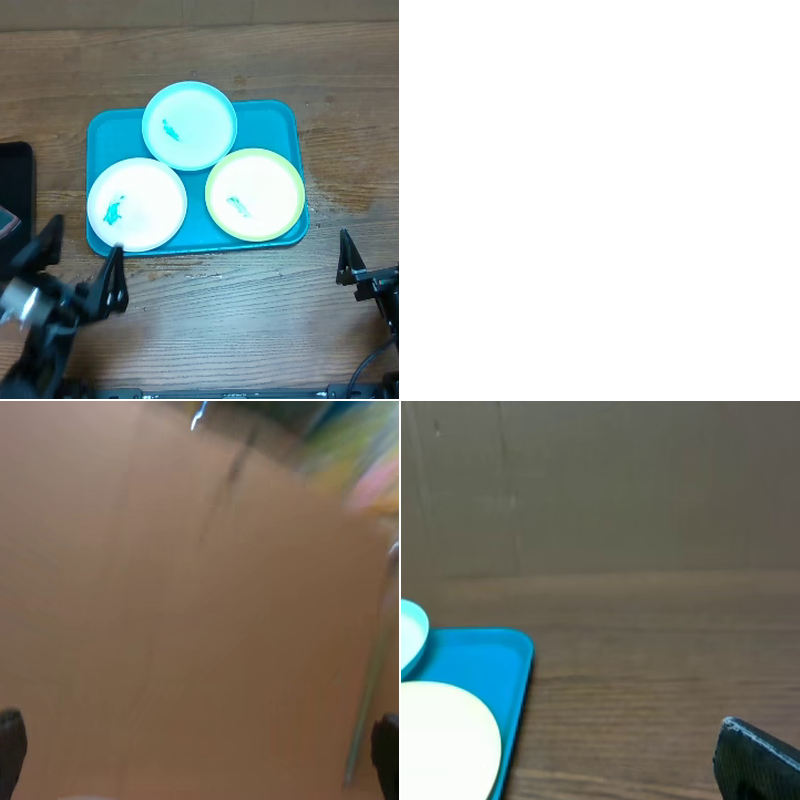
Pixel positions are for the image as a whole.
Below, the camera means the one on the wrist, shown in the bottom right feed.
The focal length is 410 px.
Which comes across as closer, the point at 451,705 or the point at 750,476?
the point at 451,705

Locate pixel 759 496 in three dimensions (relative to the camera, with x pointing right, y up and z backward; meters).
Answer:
(0.205, 0.138, -0.581)

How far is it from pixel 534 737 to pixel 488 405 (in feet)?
1.46

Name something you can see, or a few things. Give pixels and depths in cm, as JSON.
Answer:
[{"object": "cardboard wall", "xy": [523, 468], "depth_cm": 57.3}, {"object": "tray", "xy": [503, 667], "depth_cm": 41.4}]

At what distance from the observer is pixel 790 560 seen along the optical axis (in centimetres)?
61.9

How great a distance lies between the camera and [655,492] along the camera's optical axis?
1.911ft

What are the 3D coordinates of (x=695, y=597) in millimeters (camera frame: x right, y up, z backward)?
(116, 4, -542)

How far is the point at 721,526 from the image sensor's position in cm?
60.1

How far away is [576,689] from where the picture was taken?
15.33 inches

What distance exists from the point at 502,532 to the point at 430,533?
12.4 cm

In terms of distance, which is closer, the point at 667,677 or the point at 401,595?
the point at 667,677

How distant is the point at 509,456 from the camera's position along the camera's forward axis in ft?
1.85

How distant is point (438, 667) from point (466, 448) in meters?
0.33

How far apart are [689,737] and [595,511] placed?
0.36m

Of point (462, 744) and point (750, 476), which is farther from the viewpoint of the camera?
point (750, 476)

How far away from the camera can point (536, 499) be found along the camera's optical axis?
0.59 m

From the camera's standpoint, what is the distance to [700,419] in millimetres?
538

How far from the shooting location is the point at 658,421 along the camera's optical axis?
541 millimetres
